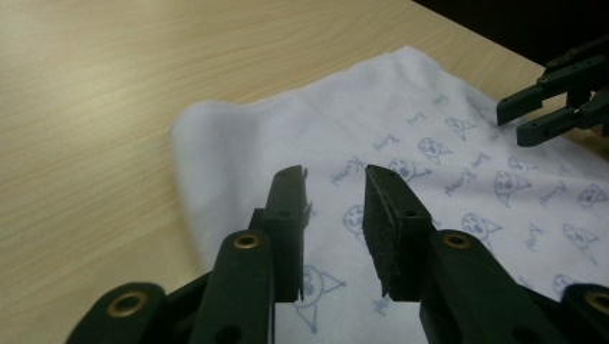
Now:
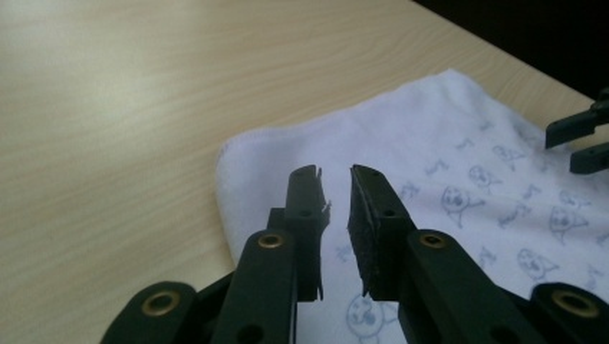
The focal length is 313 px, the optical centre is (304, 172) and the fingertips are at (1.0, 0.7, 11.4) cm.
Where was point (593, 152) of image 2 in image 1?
[536, 124]
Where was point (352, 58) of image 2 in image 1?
[306, 39]
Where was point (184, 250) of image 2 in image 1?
[140, 227]
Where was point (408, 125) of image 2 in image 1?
[359, 102]
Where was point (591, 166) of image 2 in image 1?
[535, 137]
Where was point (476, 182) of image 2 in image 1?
[425, 154]
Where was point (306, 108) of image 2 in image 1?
[256, 90]
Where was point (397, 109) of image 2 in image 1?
[349, 88]
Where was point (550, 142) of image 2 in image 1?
[503, 118]
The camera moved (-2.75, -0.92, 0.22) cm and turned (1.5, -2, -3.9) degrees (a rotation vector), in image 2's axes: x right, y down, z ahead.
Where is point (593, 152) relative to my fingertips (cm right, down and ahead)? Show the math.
In image 1: (536, 124)
Lens distortion: small
Without the rotation = (536, 124) rotated by (-1.5, 2, 3.9) degrees = (555, 148)
Shift in x = 555 - 593 = -38 px
Pixels from centre = 555 - 304 = 251 px
Depth = (focal length × move right - pixels from centre × move ahead) / shift = (313 × (-2.75) - 251 × 0.22) / (-38) = (-860.75 - 55.22) / (-38) = -915.97 / (-38) = 24.1 cm
Right of the camera ≈ 22.5 cm
Down from the camera ≈ -1.5 cm
From the fingertips = (right, down, depth) - fingertips = (22.5, -1.5, 24.1) - (1.0, 0.7, 11.4) = (21.5, -2.2, 12.7) cm
Between the fingers? no
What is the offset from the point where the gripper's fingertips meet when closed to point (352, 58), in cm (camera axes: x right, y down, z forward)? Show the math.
In image 1: (306, 39)
Lens distortion: small
Without the rotation = (306, 39) rotated by (-1.5, 2, 3.9) degrees = (326, 49)
Shift in x = 326 - 352 = -26 px
Pixels from centre = 326 - 304 = 22 px
Depth = (focal length × move right - pixels from centre × move ahead) / shift = (313 × (-2.75) - 22 × 0.22) / (-26) = (-860.75 - 4.84) / (-26) = -865.59 / (-26) = 33.3 cm
Right of the camera ≈ 5.1 cm
Down from the camera ≈ -12.3 cm
From the fingertips = (right, down, depth) - fingertips = (5.1, -12.3, 33.3) - (1.0, 0.7, 11.4) = (4.1, -13.0, 21.9) cm
Between the fingers? no
